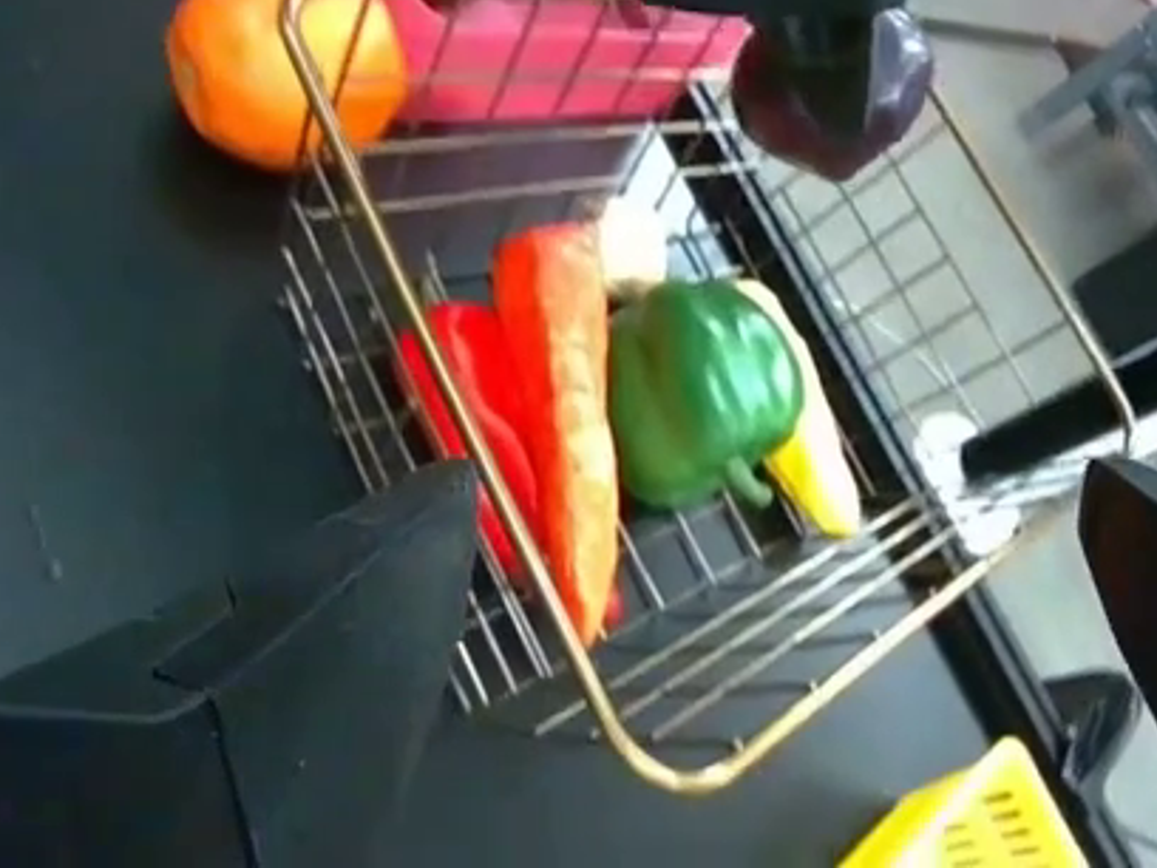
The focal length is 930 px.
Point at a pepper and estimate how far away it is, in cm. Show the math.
Location: (704, 375)
Opposite edges: (706, 285), (706, 497)
Span in pixels = 497 - 285 = 212 px
Actual span ≈ 7.8 cm
Depth = focal length · actual span / span in pixels = 930 · 7.8 / 212 = 34.2 cm
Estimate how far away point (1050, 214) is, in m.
2.74
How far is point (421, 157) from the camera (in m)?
0.39
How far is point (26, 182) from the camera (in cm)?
28.8
